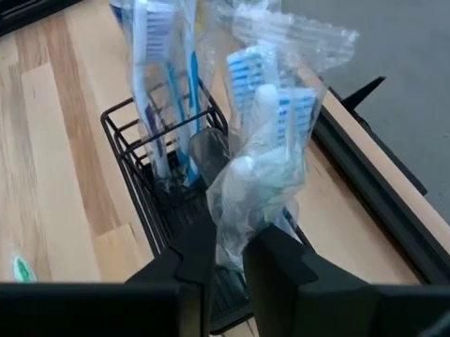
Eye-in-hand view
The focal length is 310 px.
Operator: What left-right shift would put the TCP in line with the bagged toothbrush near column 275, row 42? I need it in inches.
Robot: 0.5 inches right.
